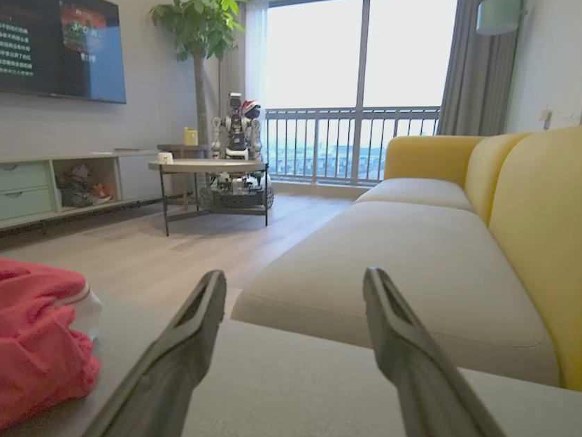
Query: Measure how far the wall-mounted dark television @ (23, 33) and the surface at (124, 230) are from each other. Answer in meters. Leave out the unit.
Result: 1.38
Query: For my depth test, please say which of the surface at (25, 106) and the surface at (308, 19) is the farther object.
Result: surface at (308, 19)
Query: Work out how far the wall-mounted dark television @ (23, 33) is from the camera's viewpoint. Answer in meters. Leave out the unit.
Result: 2.22
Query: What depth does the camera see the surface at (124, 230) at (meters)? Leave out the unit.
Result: 2.44
